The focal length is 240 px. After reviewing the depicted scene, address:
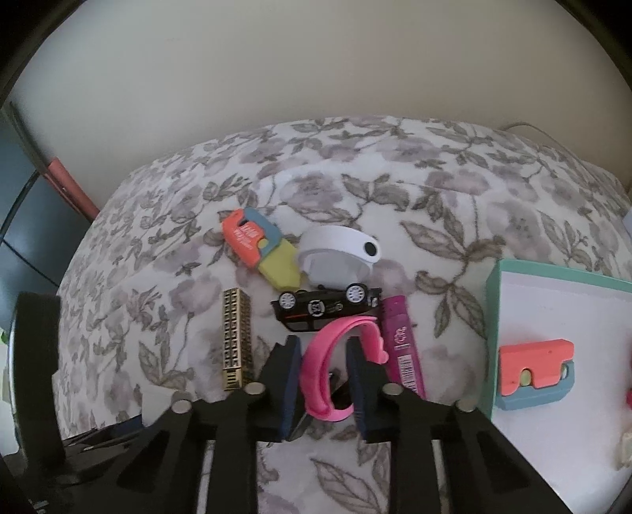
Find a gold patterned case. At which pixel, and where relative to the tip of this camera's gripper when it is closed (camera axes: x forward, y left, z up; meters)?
(236, 336), offset (0.035, 0.061, -0.005)

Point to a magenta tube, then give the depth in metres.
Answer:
(403, 348), 0.142 metres

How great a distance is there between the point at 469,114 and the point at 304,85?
27.2 cm

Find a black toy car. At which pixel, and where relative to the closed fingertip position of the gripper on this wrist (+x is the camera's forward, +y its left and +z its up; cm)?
(324, 308), offset (1.9, -0.1, 1.8)

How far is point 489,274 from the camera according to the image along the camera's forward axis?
157mm

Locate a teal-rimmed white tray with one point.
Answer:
(553, 312)

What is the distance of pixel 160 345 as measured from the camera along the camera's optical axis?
0.198 meters

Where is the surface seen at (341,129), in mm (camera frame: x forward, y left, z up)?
(299, -29, 212)

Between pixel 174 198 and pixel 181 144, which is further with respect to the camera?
pixel 181 144

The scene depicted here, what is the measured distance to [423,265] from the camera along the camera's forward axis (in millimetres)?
175

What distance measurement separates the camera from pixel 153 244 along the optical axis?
0.285 m

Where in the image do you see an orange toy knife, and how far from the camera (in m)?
[261,247], 0.201 m

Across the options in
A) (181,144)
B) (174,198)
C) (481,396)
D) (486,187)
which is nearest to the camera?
(481,396)

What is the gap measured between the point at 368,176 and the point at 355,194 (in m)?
0.031

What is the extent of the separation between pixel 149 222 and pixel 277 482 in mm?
398

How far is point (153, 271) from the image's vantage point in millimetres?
243

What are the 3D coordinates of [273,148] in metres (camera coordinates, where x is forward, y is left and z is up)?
(0.316, 0.069, 0.191)

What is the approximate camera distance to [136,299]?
0.235m

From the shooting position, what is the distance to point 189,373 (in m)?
0.178

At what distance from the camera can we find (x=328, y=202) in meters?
0.227

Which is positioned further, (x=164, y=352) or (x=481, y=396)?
(x=164, y=352)

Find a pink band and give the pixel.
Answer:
(322, 364)

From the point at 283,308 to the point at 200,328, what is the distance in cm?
9.7
